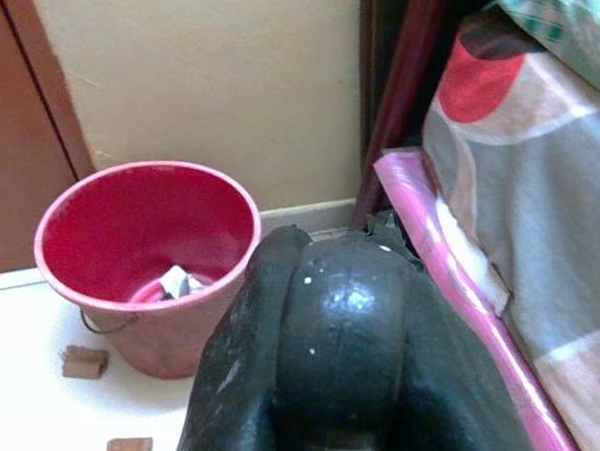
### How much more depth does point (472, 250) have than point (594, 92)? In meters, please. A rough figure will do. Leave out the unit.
0.14

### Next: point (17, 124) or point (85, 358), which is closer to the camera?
point (17, 124)

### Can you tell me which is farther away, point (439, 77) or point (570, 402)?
point (439, 77)

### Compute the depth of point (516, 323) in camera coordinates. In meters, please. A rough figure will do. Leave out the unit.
0.47

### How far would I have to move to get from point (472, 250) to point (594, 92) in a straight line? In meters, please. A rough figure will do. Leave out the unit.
0.21

